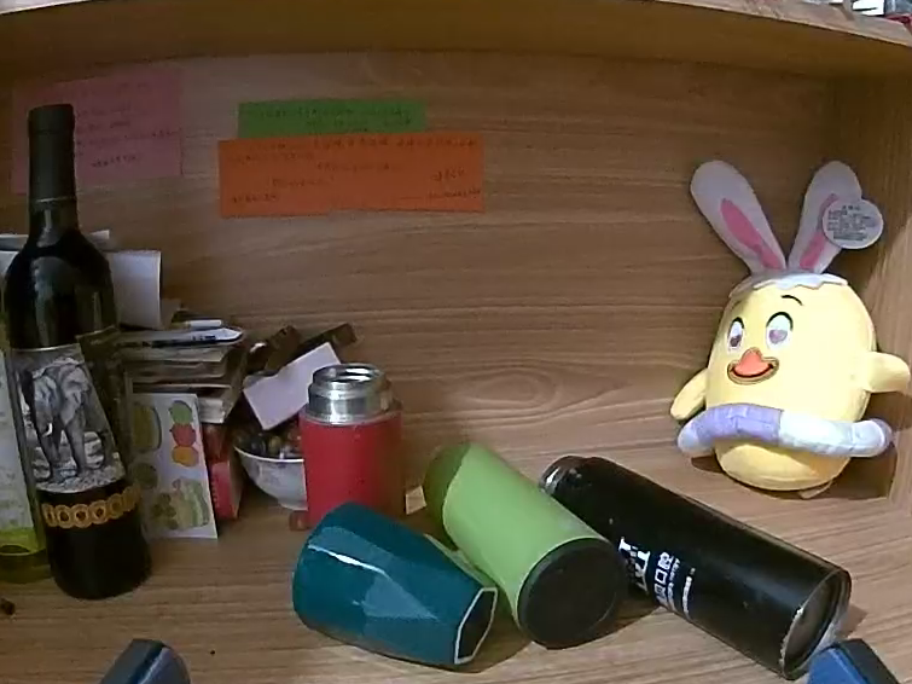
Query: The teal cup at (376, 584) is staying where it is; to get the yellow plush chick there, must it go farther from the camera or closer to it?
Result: closer
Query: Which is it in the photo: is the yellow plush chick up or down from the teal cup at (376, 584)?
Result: up
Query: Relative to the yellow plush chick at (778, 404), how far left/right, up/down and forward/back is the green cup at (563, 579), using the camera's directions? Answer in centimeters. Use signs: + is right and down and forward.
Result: [-17.2, +9.6, -14.8]
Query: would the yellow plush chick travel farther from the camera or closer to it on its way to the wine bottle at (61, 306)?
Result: closer
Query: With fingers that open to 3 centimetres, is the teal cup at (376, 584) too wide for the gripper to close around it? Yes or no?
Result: yes
